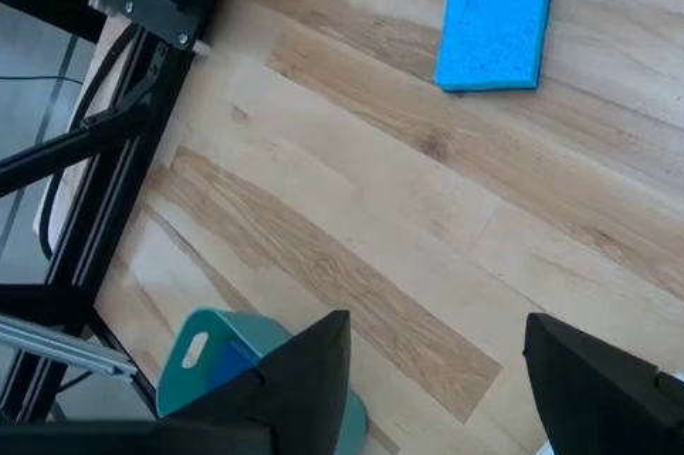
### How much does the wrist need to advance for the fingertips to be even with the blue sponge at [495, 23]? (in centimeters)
Around 21.7 cm to go.

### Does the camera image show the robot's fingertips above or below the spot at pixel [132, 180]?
In the camera image, the robot's fingertips are below the spot at pixel [132, 180].

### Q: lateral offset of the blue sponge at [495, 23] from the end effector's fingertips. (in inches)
Approximately 2.0 in to the right.

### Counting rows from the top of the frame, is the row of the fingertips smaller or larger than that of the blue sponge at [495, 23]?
The row number is larger for the fingertips.

